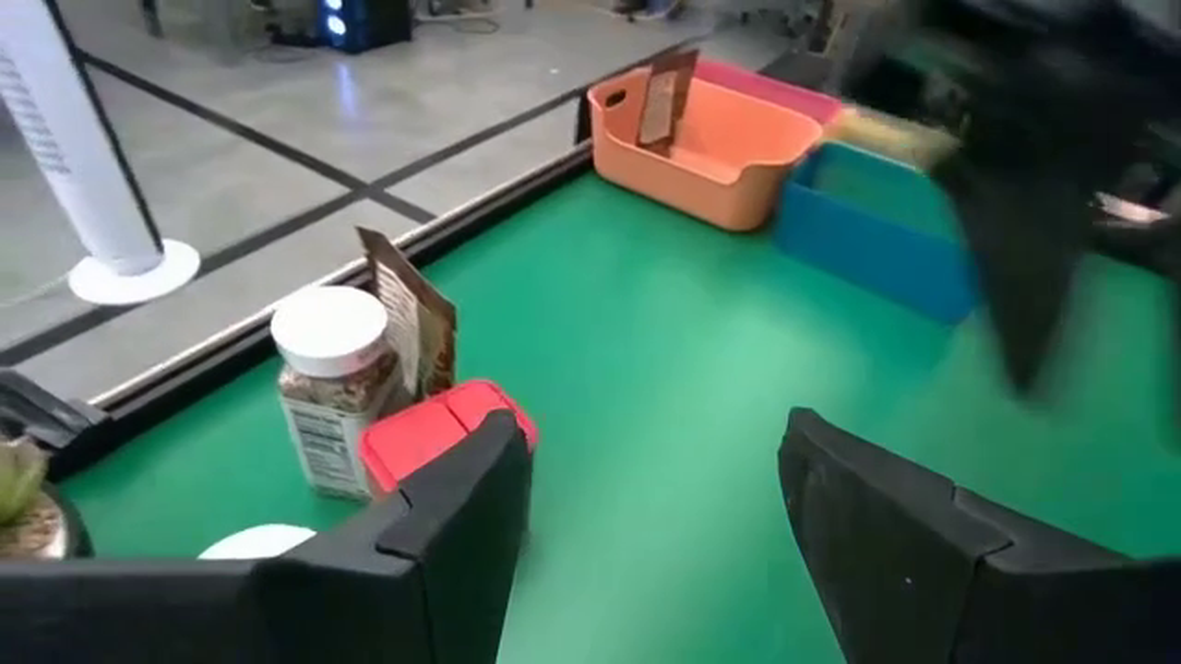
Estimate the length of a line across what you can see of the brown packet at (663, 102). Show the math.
Physical span ≈ 9.1 cm
Edges: (652, 149), (676, 53)
Span in pixels = √((676 − 652)² + (149 − 53)²) = 99 px
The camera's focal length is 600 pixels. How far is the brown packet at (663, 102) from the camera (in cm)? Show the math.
Depth = focal length × physical span / span in pixels = 600 × 9.1 / 99 = 55.2 cm
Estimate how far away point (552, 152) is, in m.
2.705
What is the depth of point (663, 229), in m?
0.569
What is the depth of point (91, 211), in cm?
159.1
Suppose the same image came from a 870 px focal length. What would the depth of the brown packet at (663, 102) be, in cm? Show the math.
Depth = focal length × physical span / span in pixels = 870 × 9.1 / 99 = 80.0 cm
